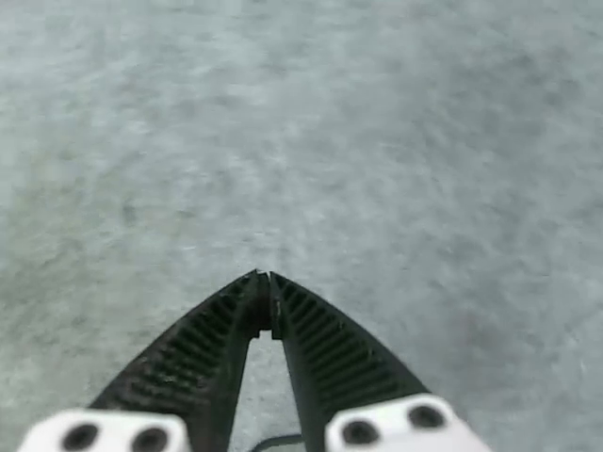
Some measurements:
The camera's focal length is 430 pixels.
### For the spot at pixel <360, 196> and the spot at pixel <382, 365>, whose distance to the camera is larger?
spot at pixel <360, 196>

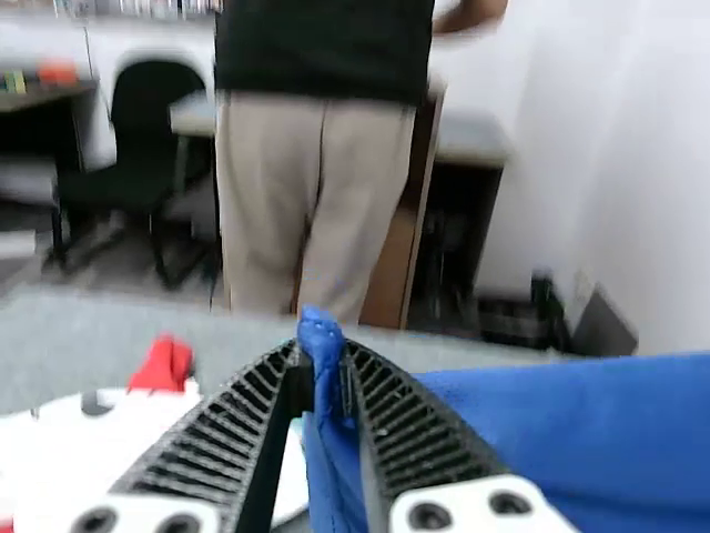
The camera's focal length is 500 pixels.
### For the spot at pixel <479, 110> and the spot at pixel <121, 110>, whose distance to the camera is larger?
spot at pixel <121, 110>

